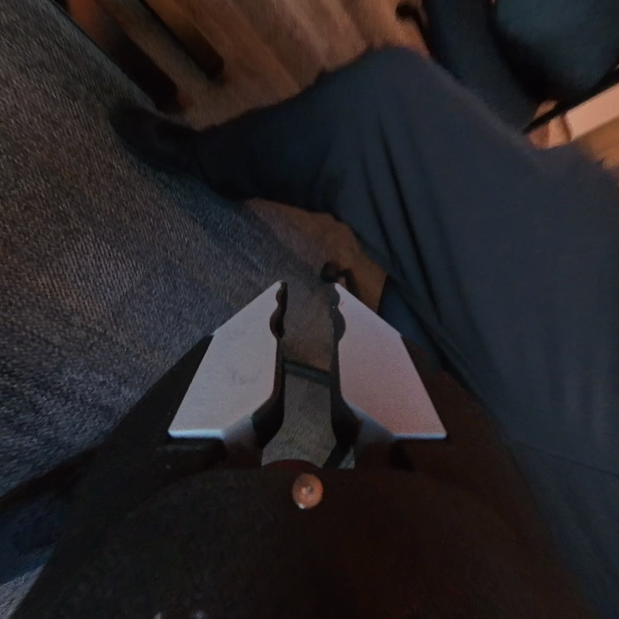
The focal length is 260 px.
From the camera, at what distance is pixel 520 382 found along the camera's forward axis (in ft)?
0.741

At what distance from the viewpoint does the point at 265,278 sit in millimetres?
691

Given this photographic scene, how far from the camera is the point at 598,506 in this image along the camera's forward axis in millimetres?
194

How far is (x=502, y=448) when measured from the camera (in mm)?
61

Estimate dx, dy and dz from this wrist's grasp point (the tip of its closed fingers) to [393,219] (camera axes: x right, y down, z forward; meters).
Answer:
(0.093, -0.084, 0.133)

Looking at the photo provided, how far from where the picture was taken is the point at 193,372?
79 mm

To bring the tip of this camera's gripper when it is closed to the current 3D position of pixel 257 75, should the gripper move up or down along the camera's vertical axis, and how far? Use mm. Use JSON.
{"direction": "up", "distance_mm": 693}

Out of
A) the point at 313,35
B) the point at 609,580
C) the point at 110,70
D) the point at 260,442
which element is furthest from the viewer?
the point at 313,35

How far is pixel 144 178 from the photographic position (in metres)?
0.561

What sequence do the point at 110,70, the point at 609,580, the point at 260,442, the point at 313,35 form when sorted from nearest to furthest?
the point at 260,442 → the point at 609,580 → the point at 110,70 → the point at 313,35

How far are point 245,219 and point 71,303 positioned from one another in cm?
40.8

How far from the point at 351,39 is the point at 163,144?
43.02 inches

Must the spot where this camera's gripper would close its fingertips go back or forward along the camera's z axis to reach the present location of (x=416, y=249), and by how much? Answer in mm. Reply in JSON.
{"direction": "forward", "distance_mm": 129}

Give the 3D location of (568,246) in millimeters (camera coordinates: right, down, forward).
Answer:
(213, -51, 213)

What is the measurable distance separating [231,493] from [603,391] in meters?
0.281

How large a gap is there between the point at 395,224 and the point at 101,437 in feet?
1.924

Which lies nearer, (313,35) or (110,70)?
(110,70)

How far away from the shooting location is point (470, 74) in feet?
2.079

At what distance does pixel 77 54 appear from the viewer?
0.526 metres

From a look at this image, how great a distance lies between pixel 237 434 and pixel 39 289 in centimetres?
58.2

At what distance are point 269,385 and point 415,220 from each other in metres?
0.253

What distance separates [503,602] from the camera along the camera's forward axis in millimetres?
38

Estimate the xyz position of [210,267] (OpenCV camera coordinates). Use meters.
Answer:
(-0.233, -0.099, 0.611)

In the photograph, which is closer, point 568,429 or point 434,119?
point 568,429

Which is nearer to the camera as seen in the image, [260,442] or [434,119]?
[260,442]

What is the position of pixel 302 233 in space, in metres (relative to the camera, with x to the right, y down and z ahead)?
(-0.022, -0.231, 0.786)

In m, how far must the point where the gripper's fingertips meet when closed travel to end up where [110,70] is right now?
0.770
